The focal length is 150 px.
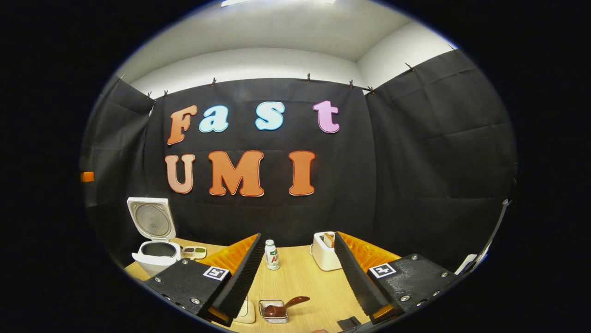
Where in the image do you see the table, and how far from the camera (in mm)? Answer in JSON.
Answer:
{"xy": [300, 277], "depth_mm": 476}

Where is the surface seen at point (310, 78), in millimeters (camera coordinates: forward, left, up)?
(1034, -114, 881)

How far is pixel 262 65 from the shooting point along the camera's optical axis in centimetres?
101.5

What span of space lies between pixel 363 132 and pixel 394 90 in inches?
19.26

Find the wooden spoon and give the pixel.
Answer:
[288, 305]

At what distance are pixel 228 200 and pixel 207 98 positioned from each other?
2.932ft

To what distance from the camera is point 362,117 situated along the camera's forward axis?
3.392 ft

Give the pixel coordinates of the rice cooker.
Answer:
(154, 256)

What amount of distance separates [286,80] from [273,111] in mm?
360

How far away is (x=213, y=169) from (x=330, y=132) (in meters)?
0.841

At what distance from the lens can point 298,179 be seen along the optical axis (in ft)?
3.061

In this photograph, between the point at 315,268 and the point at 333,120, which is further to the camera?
the point at 333,120

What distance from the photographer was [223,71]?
919mm

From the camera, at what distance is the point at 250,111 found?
90.6cm

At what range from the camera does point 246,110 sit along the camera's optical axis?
90.2cm

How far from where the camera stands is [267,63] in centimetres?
102.9

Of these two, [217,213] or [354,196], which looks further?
[354,196]

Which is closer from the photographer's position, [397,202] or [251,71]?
[397,202]

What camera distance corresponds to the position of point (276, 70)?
3.411 feet

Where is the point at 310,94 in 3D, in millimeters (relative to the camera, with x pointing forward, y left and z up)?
(988, -109, 650)
